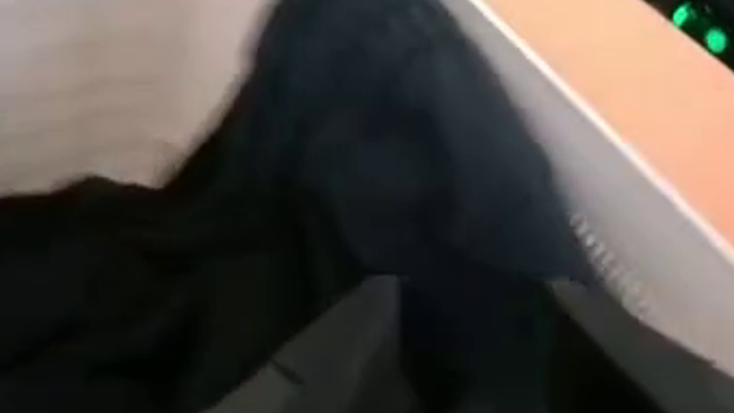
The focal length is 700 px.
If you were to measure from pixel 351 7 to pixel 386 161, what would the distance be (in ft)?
0.17

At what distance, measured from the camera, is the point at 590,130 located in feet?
0.65

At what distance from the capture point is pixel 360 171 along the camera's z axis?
21.5cm

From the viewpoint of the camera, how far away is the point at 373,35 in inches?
8.64

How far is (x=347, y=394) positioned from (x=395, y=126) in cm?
14.6

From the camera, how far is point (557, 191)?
203 mm

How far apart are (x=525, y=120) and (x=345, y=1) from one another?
69 mm

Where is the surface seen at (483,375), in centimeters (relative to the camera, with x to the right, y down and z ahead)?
(3.1, 4.5, 18.7)

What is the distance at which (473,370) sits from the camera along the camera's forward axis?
0.19 meters

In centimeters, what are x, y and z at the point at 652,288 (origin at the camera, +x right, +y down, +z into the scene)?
(7.9, 2.3, 19.2)

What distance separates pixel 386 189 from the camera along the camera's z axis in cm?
20.9

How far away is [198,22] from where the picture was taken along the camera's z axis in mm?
322

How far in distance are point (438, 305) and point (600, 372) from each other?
10.6 centimetres

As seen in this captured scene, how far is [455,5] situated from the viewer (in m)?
0.22

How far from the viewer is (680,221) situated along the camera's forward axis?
0.600 feet

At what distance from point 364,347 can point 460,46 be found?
0.481ft

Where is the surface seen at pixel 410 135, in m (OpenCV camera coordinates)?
(0.013, -0.021, 0.209)

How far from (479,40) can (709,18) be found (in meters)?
2.30
